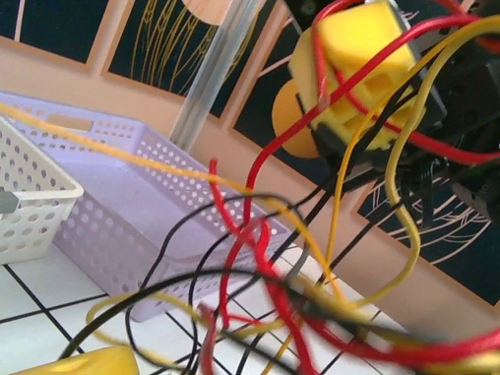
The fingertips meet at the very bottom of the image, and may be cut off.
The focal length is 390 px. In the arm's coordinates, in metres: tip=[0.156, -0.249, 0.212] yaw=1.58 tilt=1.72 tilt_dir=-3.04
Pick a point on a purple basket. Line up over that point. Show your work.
Purple basket: pixel (112, 233)
Spot straight below the gripper: below the picture
Error right in the picture ≈ -0.139 m
Error up in the picture ≈ 0.260 m
Picture right, in the arm's axes = (cos(yaw), sin(yaw)) = (cos(1.58), sin(1.58)) = (-0.009, 1.000)
Picture up, in the arm's axes = (-sin(yaw), cos(yaw)) = (-1.000, -0.009)
Move = error right × picture right + error up × picture up = -0.139 × (-0.009, 1.000) + 0.260 × (-1.000, -0.009) = (-0.259, -0.141) m
Target = tip + move = (0.156, -0.249) + (-0.259, -0.141) = (-0.103, -0.390) m
Distance to move = √((-0.259)² + (-0.141)²) = 0.295 m
Lined up already (within 0.02 m)? 0.295 ≥ 0.02, so no
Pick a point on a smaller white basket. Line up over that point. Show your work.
Smaller white basket: pixel (36, 194)
Spot straight below the gripper: below the picture
Error right in the picture ≈ -0.194 m
Error up in the picture ≈ 0.225 m
Picture right, in the arm's axes = (cos(yaw), sin(yaw)) = (cos(1.58), sin(1.58)) = (-0.009, 1.000)
Picture up, in the arm's axes = (-sin(yaw), cos(yaw)) = (-1.000, -0.009)
Move = error right × picture right + error up × picture up = -0.194 × (-0.009, 1.000) + 0.225 × (-1.000, -0.009) = (-0.223, -0.196) m
Target = tip + move = (0.156, -0.249) + (-0.223, -0.196) = (-0.067, -0.445) m
Distance to move = √((-0.223)² + (-0.196)²) = 0.297 m
Lined up already (within 0.02 m)? 0.297 ≥ 0.02, so no
